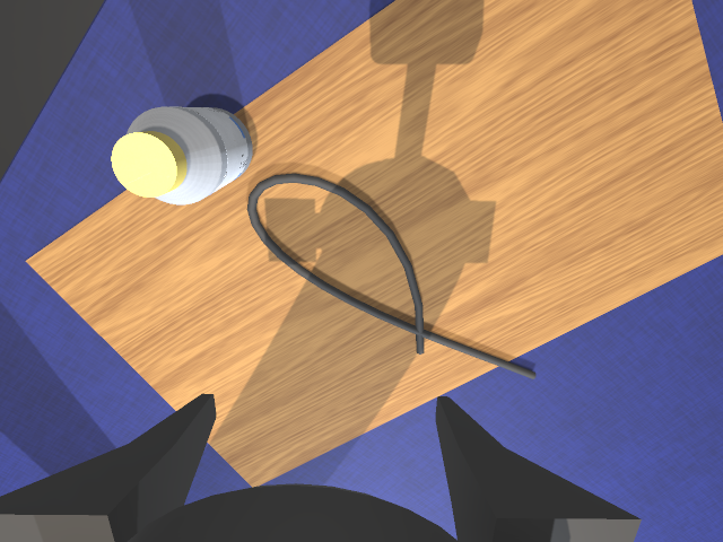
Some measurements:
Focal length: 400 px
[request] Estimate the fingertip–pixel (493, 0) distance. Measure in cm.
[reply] approximately 27.4 centimeters
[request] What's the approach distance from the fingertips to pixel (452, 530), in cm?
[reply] approximately 20.4 centimeters
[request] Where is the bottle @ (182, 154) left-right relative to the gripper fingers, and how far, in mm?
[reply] left 75 millimeters
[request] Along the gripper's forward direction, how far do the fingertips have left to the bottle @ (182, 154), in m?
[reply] approximately 0.089 meters
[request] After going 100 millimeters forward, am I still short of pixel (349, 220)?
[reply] yes
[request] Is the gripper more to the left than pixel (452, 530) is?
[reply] yes
